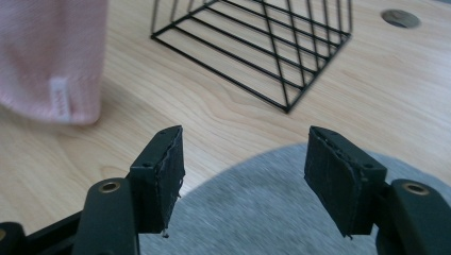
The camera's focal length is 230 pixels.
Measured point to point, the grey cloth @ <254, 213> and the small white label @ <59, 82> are 17.9 cm apart.
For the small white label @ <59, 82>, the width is 1.4 cm.
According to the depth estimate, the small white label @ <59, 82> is 18.0 cm from the camera.
